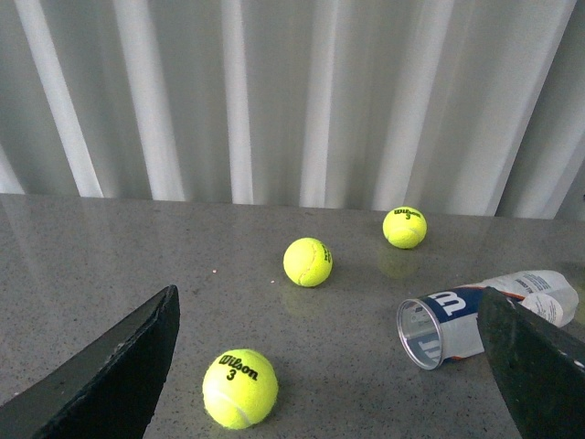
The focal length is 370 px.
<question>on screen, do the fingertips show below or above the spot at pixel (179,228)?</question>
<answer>The fingertips appear below the spot at pixel (179,228) in the shot.</answer>
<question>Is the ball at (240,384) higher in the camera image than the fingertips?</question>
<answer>No.</answer>
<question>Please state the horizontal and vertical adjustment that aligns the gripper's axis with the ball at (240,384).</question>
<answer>Correction is 0.053 m left and 0.206 m down.</answer>
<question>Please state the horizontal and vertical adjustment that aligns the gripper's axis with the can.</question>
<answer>Correction is 0.130 m right and 0.185 m down.</answer>
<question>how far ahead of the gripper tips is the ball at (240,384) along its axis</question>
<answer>Approx. 0.125 m.</answer>
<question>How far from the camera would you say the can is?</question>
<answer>The can sits about 0.347 m away.</answer>
